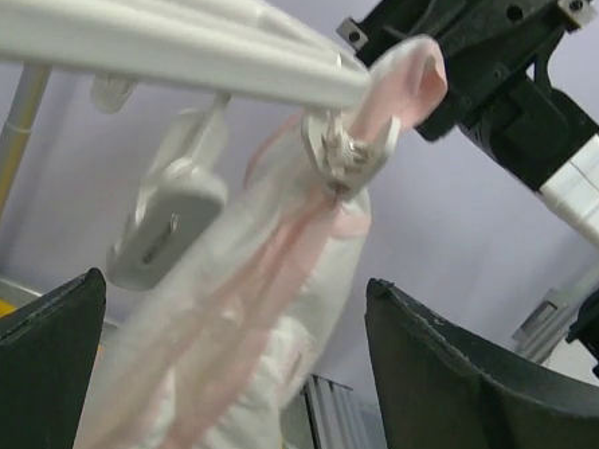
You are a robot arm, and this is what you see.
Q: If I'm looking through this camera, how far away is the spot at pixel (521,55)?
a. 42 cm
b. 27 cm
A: b
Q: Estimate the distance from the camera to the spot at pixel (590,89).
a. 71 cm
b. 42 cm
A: a
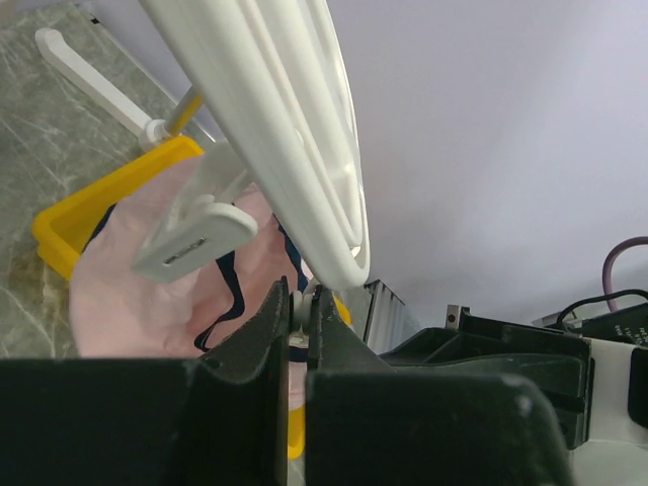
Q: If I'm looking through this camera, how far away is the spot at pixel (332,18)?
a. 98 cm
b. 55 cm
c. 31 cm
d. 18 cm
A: b
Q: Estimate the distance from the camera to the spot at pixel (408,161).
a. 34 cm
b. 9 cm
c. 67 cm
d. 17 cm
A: c
